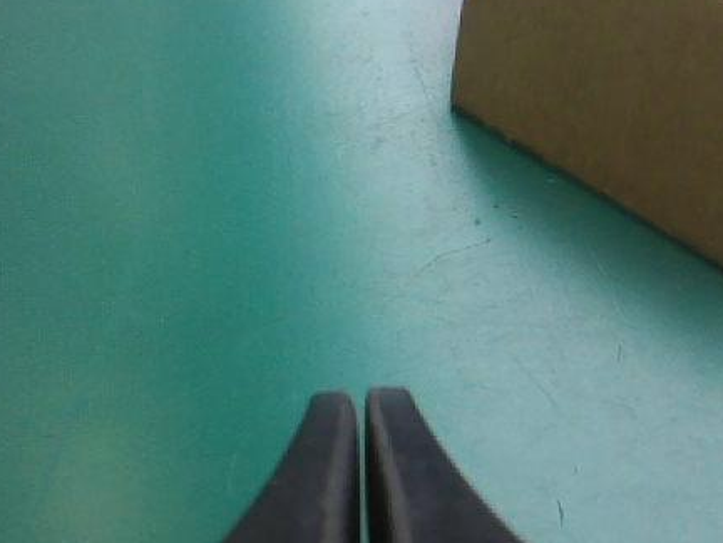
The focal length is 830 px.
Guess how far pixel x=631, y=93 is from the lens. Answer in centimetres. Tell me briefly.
The estimated depth of pixel x=631, y=93 from the camera is 33.2cm.
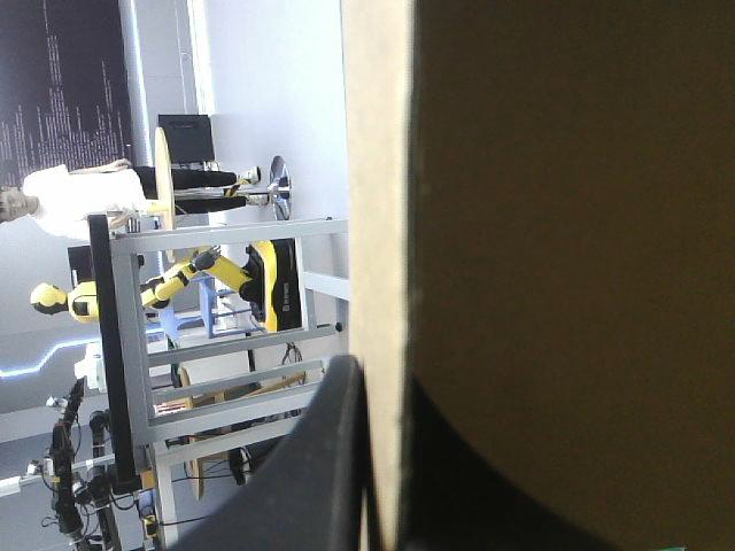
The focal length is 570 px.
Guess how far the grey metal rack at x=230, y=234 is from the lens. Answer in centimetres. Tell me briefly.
The estimated depth of the grey metal rack at x=230, y=234 from the camera is 183.7cm.
